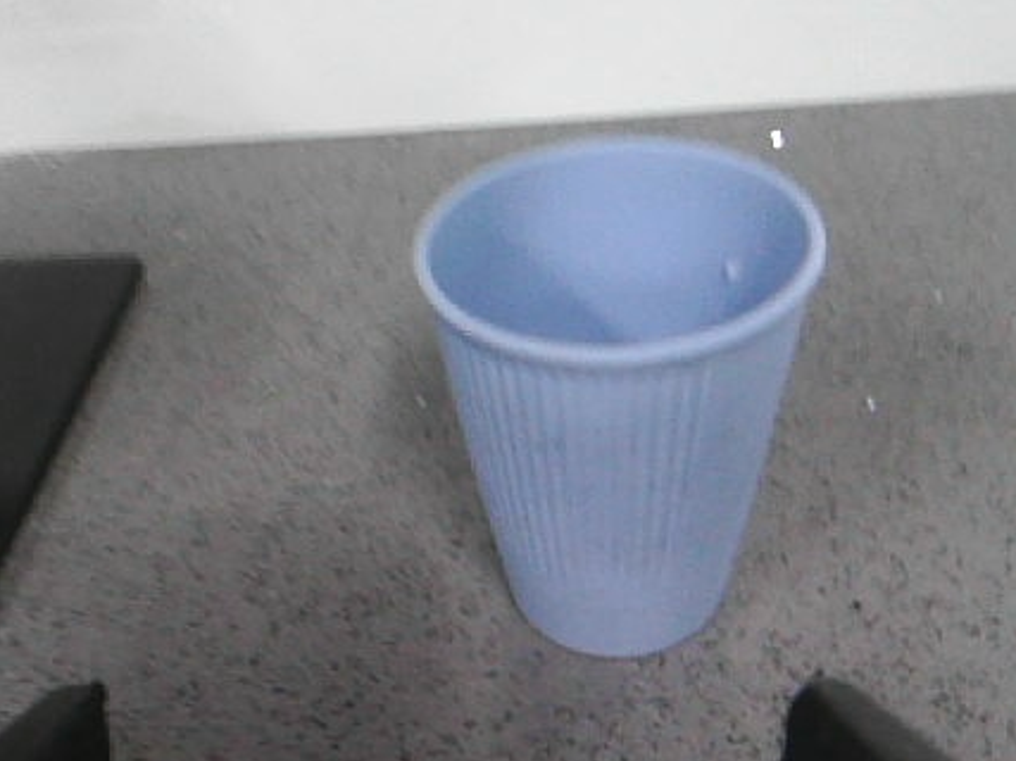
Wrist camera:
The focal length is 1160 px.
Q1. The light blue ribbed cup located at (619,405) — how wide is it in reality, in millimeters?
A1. about 72 mm

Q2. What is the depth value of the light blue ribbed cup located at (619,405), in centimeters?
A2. about 21.2 cm

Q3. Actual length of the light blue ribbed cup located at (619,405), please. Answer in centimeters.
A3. about 11.4 cm

